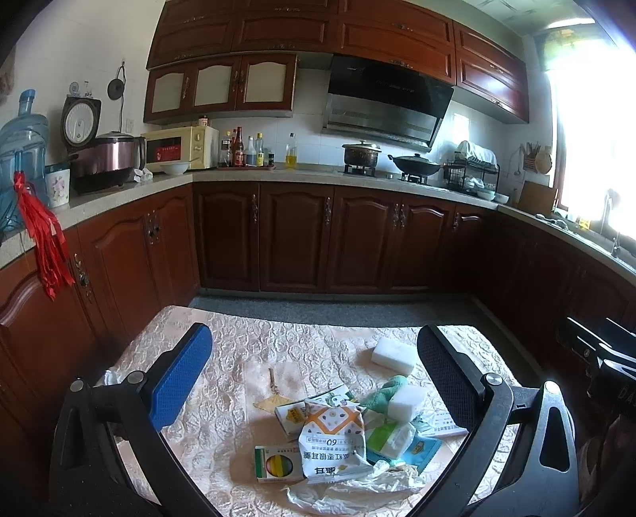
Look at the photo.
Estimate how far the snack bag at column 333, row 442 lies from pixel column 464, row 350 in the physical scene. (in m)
roughly 0.393 m
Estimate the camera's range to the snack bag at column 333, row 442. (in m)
roughly 0.242 m
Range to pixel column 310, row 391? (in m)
roughly 0.378 m
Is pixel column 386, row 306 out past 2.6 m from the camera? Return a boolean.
false
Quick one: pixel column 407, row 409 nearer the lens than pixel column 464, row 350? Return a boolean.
true
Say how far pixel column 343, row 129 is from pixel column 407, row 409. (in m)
roughly 1.793 m
